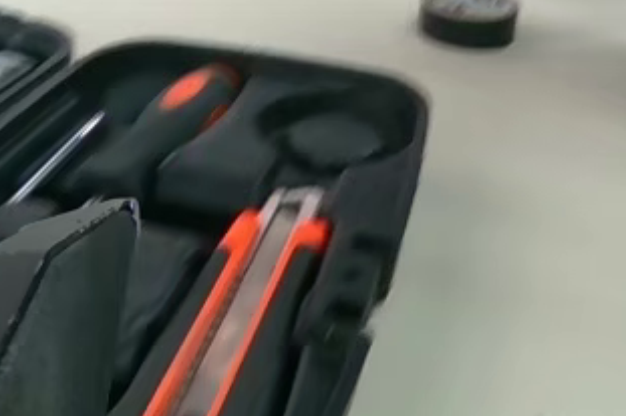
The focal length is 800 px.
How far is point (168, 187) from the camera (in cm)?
24.9
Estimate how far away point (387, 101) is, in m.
0.294
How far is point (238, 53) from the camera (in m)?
0.313
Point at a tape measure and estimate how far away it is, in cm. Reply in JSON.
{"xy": [467, 15], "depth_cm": 39.2}
